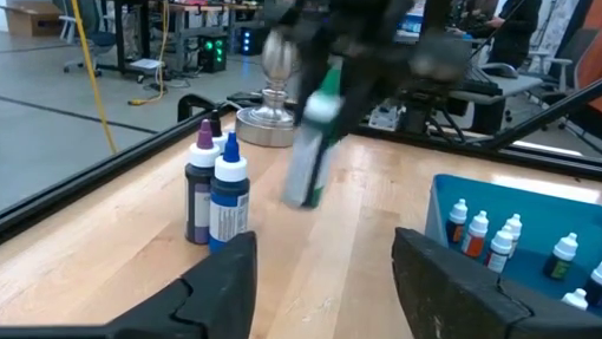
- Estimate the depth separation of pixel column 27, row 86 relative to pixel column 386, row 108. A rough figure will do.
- Roughly 248 cm.
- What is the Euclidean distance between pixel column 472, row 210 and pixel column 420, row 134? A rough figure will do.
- Roughly 32 cm.
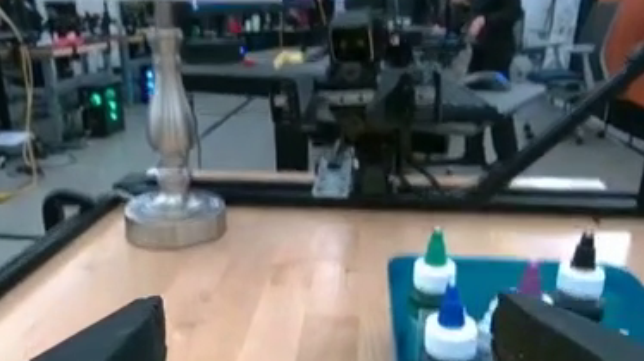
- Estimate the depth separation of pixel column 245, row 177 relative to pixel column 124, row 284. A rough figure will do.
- Roughly 31 cm.
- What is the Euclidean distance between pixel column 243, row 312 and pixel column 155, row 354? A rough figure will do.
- Roughly 41 cm.
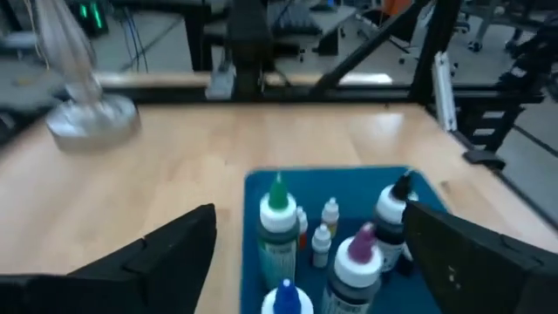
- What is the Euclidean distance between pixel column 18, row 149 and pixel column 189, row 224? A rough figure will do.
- Roughly 48 cm.
